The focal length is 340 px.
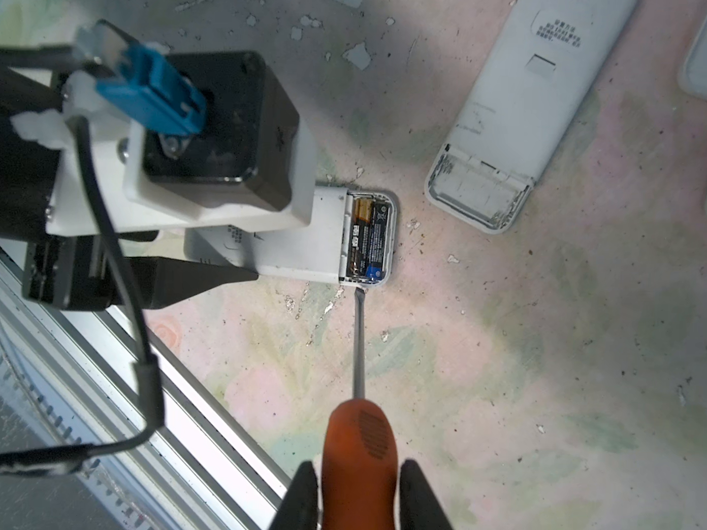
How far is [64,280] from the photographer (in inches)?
4.82

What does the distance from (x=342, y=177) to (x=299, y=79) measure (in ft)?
0.208

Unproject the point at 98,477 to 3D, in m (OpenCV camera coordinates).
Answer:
(-0.203, 0.159, 0.266)

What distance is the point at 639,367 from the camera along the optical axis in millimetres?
199

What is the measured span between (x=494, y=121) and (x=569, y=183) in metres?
0.056

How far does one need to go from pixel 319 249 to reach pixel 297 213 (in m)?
0.100

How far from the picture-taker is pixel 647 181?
193mm

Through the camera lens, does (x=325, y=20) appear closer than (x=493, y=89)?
No

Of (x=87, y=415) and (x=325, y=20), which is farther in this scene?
(x=87, y=415)

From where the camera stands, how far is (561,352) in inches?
8.08

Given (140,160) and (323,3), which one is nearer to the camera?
(140,160)

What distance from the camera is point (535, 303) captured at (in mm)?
206

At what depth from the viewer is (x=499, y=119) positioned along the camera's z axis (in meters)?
0.188

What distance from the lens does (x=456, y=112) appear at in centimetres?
20.7

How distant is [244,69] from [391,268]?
151 millimetres

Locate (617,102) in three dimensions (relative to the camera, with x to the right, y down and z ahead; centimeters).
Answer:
(14.5, -8.3, 19.3)

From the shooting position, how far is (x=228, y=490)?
0.250 m
